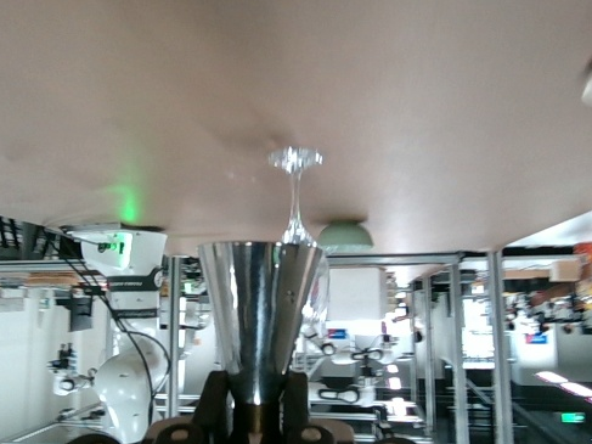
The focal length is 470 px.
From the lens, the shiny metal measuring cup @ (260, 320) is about 13.8 centimetres away.
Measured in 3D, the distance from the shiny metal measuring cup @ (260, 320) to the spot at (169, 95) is 30.0 centimetres.
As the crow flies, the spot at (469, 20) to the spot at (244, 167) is 36.1 centimetres.
